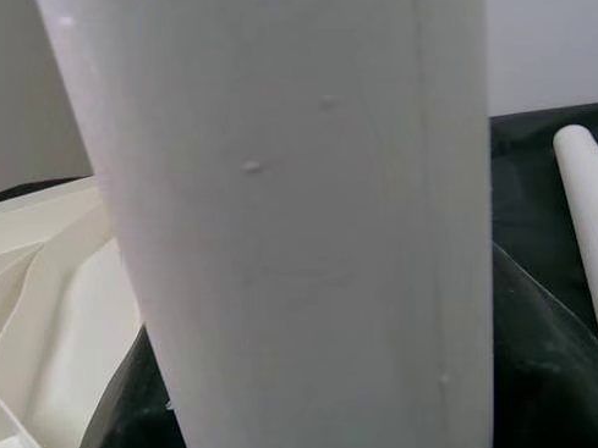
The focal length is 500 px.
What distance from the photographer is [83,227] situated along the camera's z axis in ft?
1.196

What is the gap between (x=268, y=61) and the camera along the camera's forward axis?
4.6 centimetres

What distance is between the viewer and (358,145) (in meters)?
0.050

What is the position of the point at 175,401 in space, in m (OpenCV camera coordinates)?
(-0.015, 0.021, 0.058)

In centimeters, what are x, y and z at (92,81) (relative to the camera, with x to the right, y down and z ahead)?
(-2.2, -1.5, 5.1)

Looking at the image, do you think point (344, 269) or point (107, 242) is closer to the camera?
point (344, 269)

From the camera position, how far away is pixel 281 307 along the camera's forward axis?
0.179 ft

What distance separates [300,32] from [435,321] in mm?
35

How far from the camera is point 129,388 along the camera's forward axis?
62mm

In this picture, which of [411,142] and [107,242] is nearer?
[411,142]

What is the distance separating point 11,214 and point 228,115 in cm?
41.2

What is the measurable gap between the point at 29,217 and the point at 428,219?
1.341 ft

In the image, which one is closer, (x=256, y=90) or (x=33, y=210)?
(x=256, y=90)

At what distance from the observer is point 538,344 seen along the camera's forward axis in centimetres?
6.1

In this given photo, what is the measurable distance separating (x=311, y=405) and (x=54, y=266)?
30.9cm

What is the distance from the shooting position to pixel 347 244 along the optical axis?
0.173ft

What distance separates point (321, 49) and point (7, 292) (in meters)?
0.312

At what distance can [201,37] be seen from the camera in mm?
46

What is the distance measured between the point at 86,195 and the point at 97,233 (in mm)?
57

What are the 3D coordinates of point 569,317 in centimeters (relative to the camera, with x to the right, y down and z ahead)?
(3.5, 1.2, 6.6)

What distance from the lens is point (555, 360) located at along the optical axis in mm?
60
